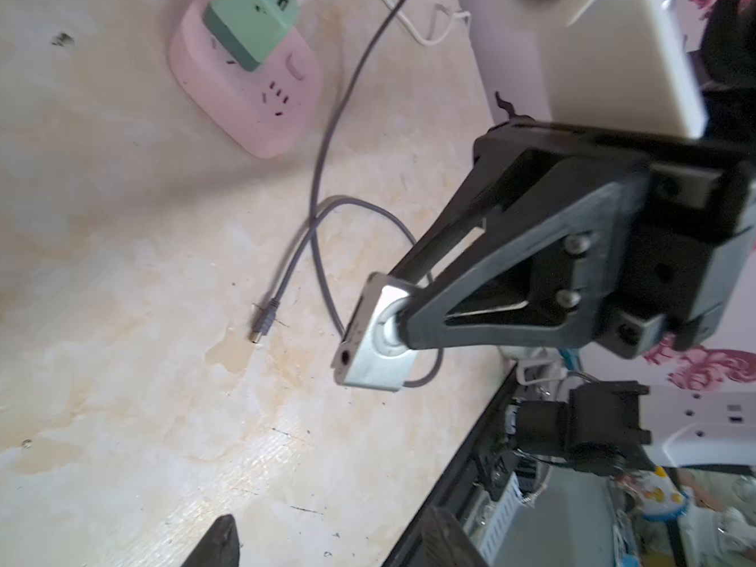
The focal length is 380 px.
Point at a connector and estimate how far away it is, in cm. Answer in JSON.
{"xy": [264, 320], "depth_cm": 26.5}
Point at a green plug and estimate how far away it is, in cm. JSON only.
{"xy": [250, 23], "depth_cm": 23.1}
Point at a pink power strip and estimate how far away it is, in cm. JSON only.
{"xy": [261, 103], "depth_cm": 26.2}
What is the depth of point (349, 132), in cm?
36.2
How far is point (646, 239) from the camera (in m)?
0.126
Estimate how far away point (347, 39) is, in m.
0.376
